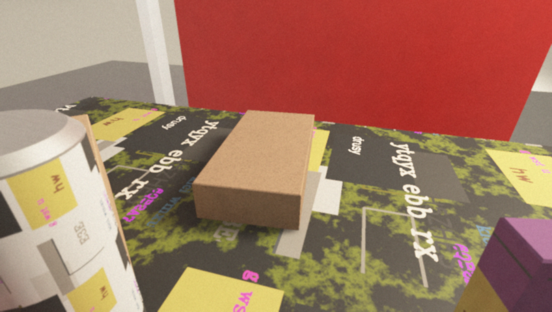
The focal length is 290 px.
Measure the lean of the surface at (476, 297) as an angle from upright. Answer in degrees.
0

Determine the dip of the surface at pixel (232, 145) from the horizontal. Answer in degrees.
0

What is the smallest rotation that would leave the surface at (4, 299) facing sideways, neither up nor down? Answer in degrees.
0

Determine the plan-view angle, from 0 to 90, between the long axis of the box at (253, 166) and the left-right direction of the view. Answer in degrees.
80

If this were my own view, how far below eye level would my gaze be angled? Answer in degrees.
29

